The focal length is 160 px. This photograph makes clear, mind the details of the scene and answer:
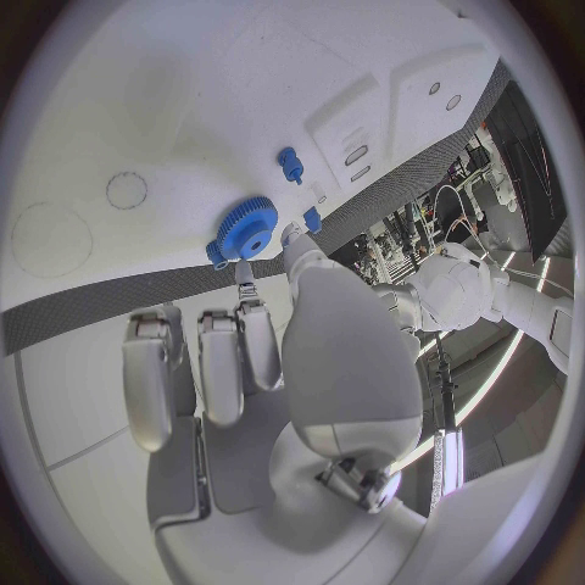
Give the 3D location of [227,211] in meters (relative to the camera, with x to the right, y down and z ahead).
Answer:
(-0.049, -0.053, 0.124)

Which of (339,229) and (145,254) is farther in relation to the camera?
(339,229)

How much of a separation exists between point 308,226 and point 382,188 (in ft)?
0.554

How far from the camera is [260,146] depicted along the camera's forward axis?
0.084 meters

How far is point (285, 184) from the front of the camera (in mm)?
131

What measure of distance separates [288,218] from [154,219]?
5.68 inches

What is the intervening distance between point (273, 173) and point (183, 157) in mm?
66

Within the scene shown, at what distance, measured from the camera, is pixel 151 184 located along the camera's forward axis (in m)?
0.064

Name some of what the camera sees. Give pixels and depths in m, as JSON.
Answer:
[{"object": "blue gear", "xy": [249, 230], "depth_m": 0.133}]

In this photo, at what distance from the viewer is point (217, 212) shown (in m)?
0.119

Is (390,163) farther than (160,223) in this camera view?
Yes

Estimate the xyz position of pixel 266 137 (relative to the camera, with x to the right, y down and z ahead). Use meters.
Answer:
(-0.012, -0.072, 0.079)

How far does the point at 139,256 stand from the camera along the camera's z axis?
101mm

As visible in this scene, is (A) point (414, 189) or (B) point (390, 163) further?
(A) point (414, 189)

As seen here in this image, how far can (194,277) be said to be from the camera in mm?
215

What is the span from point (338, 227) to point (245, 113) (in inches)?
12.27

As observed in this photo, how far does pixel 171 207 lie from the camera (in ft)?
0.283

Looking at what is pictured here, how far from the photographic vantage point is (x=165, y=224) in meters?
0.095
